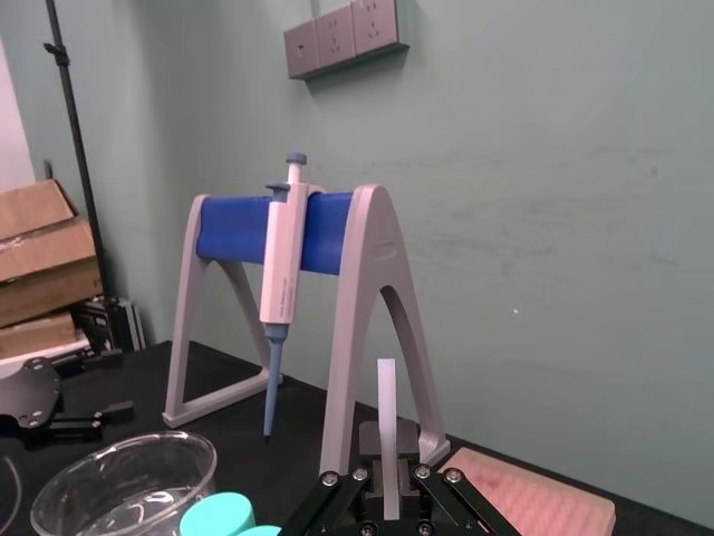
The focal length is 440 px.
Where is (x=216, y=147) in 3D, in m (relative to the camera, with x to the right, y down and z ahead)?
(-0.369, -0.325, 1.121)

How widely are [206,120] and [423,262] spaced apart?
28.33 inches

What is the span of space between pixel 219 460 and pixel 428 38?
0.67 m

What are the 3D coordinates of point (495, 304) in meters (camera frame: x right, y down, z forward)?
(0.217, 0.047, 0.708)

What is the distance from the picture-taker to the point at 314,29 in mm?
787

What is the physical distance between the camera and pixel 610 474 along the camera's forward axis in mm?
644

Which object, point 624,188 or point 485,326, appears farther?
point 485,326

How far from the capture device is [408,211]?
78.0 centimetres

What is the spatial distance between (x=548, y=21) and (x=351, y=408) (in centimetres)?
56.0

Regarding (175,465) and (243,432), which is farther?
(243,432)

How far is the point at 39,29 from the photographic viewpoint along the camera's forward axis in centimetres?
178.0

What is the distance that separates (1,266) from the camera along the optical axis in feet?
4.88

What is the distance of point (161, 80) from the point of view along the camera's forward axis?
4.047 feet

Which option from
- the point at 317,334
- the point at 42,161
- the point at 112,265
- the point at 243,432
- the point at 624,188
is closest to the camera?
the point at 243,432

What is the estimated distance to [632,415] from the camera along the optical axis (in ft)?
1.99

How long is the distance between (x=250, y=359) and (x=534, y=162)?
90.6 cm

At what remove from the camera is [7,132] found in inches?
84.22

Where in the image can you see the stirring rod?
(386, 419)
